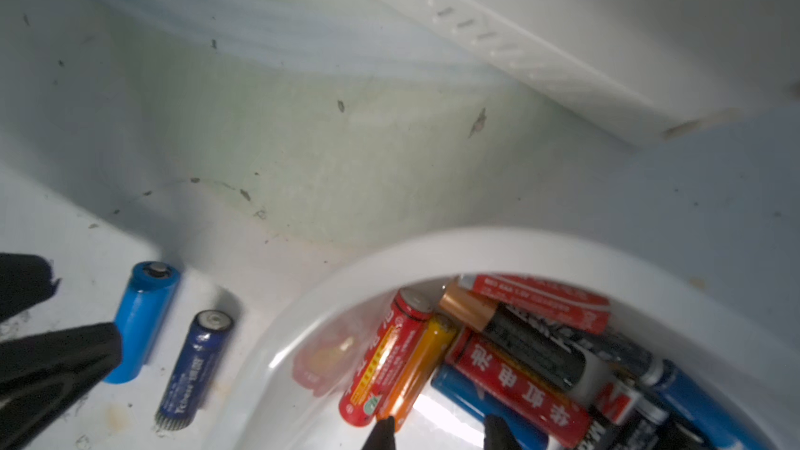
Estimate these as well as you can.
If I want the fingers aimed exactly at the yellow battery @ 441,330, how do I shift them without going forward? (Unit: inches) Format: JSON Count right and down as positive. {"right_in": 0.1, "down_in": -0.7}
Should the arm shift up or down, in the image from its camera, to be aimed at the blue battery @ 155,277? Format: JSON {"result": "up"}
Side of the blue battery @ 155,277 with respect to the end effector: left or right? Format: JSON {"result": "left"}
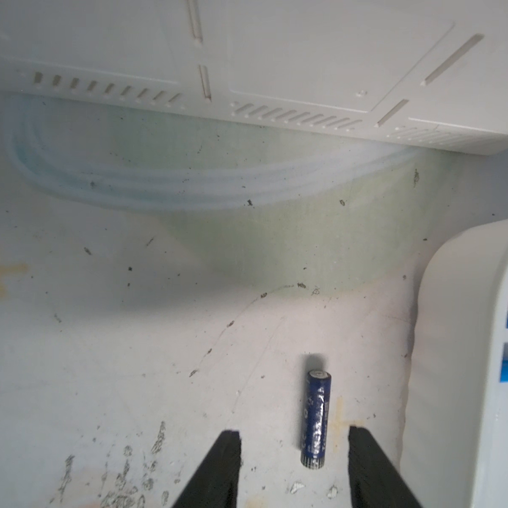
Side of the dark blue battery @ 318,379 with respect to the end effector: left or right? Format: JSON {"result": "right"}
